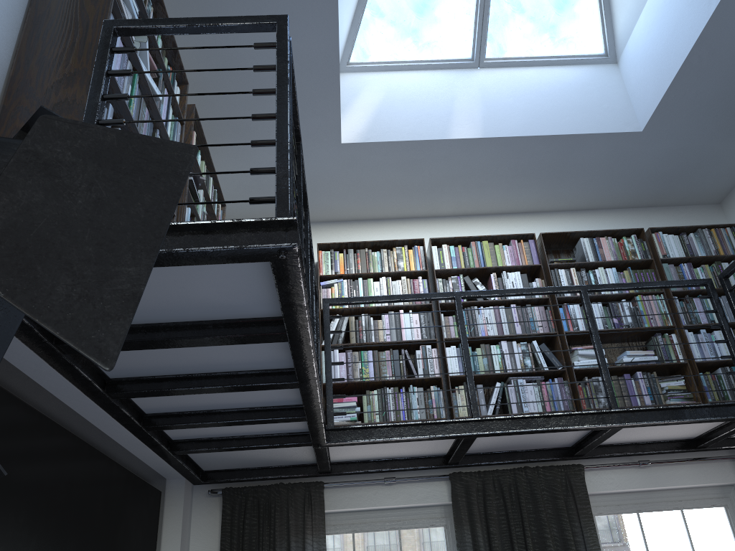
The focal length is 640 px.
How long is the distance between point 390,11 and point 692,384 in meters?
3.49

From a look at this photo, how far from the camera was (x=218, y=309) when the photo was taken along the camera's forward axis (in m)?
2.16

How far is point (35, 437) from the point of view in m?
2.41

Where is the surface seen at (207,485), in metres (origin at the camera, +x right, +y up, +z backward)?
(-1.10, -1.62, -4.39)

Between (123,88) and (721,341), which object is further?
(721,341)

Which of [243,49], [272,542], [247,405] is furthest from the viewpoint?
[272,542]

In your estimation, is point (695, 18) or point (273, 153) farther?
point (273, 153)

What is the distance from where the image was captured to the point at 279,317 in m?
2.24

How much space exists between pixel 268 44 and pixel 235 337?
1000 millimetres

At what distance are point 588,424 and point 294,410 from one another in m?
1.76

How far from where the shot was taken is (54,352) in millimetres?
2193

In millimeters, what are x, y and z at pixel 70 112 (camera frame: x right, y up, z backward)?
(-938, 435, -2010)

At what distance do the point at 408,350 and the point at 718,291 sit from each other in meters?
2.46

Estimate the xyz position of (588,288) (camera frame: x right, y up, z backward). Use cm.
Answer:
(144, -25, -416)

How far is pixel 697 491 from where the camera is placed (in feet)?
14.9

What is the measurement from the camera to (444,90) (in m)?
4.86

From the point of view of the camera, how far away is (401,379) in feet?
14.7

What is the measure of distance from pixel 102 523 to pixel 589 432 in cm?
293

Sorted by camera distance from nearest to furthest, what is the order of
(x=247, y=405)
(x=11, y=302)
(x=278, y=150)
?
(x=11, y=302), (x=278, y=150), (x=247, y=405)

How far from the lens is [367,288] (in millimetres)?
4889

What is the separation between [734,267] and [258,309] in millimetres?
3253

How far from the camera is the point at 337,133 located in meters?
4.48

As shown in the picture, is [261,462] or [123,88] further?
[261,462]
